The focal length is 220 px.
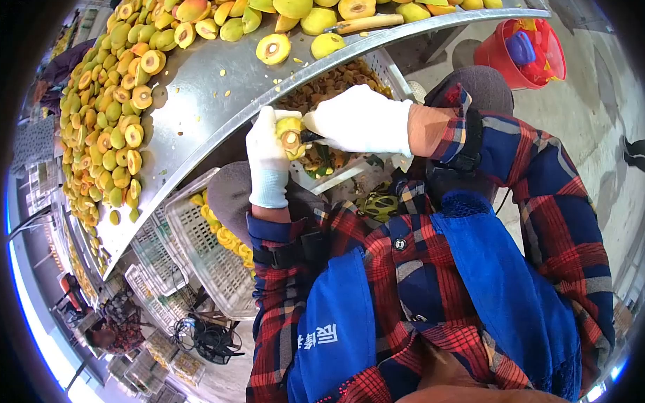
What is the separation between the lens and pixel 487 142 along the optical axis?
169mm

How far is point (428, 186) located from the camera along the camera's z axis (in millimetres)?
326

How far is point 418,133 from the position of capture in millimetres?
206

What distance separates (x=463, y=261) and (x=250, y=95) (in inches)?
16.18

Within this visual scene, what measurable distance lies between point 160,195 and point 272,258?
1.156 feet

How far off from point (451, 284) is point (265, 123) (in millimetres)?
279

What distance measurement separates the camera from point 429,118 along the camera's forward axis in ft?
0.66

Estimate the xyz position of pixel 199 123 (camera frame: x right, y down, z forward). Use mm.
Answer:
(-269, -170, 391)

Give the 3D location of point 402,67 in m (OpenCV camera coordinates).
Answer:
(0.272, -0.475, 0.607)

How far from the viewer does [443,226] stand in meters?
0.19

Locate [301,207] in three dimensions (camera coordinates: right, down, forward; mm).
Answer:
(-39, 12, 402)

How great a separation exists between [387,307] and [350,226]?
0.16 meters

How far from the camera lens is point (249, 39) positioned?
0.32 m

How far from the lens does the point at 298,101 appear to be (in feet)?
2.03

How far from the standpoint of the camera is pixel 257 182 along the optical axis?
0.914 ft

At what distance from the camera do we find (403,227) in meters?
0.24
